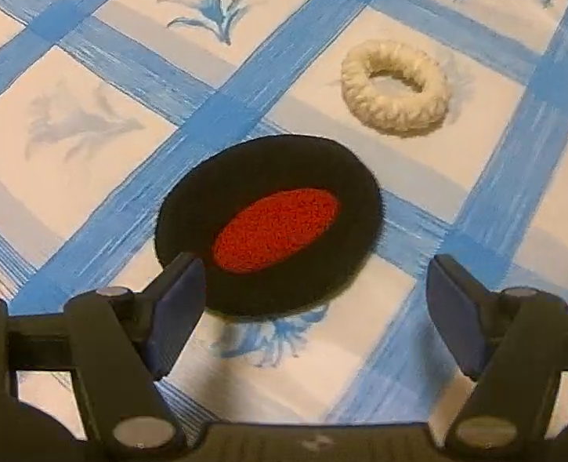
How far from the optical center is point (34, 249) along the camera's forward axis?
0.224 metres

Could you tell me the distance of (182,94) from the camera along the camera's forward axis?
0.843ft

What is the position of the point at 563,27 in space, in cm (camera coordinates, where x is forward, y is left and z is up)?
(27.2, -14.9, 10.4)

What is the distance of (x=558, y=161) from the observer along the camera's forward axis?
0.237 meters

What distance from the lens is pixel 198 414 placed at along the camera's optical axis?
0.645 feet

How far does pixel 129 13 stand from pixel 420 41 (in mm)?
149

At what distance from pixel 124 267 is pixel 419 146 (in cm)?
13.1

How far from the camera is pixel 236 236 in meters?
0.216

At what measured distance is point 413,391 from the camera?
0.198 metres

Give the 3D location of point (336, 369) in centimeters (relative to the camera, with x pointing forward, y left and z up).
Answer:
(20.3, -1.8, -4.9)

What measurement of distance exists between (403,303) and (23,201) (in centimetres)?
16.1

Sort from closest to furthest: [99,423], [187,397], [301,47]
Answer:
[99,423] → [187,397] → [301,47]

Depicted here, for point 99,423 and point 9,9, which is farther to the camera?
point 9,9

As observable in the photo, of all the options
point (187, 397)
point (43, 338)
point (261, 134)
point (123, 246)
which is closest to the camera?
point (43, 338)

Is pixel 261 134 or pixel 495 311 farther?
pixel 261 134

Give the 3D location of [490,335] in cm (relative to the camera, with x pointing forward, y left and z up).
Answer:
(10.6, -3.9, -2.1)

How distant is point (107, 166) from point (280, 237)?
0.083 meters

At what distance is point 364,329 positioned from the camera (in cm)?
20.9

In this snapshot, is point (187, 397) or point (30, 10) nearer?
point (187, 397)

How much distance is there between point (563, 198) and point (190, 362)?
16.4 centimetres

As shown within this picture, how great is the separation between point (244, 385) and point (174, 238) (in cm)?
5.8

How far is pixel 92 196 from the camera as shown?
234 millimetres

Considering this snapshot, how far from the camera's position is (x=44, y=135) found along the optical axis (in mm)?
248
